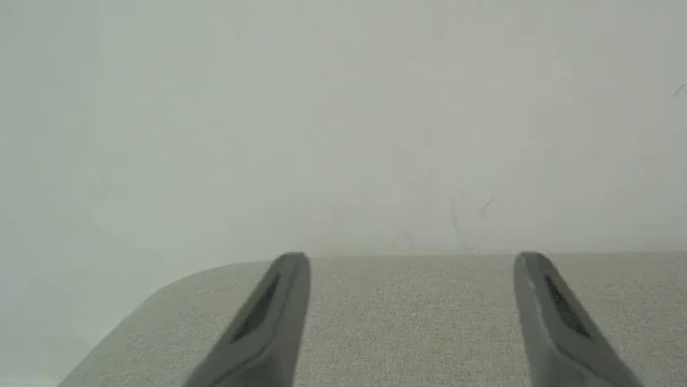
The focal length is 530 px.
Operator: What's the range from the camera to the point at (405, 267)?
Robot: 46.9 centimeters
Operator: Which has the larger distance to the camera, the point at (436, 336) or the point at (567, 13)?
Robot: the point at (567, 13)
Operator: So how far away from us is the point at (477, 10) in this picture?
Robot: 51.2 centimeters
